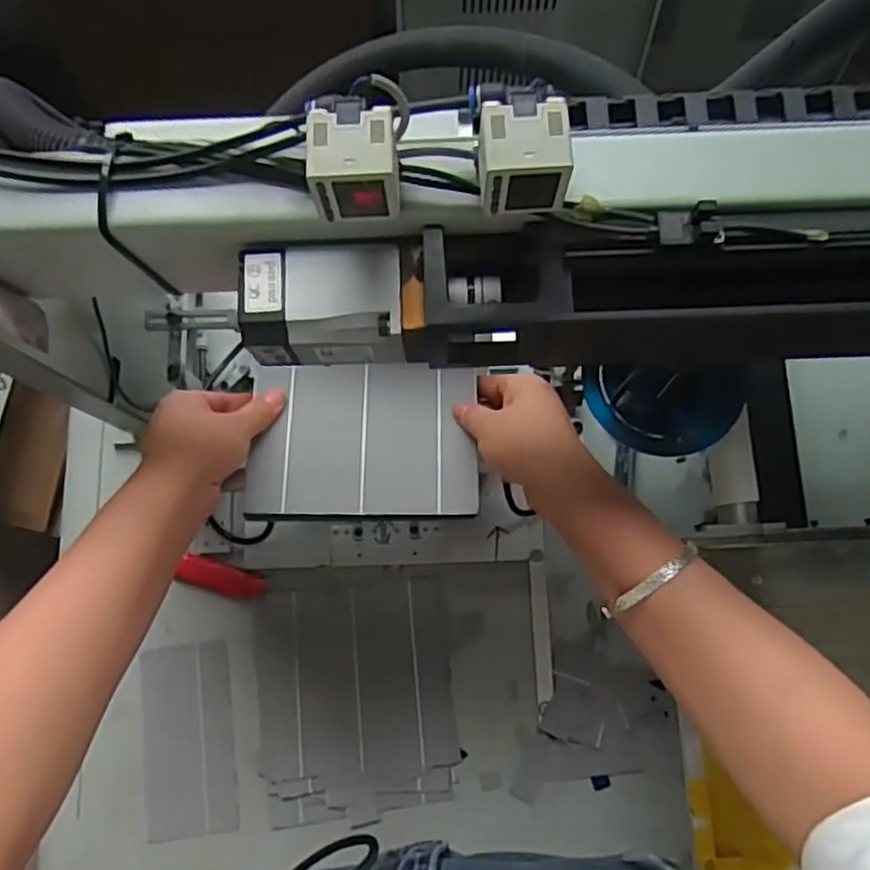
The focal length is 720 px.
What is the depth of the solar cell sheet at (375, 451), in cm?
49.7
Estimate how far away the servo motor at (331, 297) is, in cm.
31.3
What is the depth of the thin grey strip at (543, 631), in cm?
63.6
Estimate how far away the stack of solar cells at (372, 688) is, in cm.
62.9
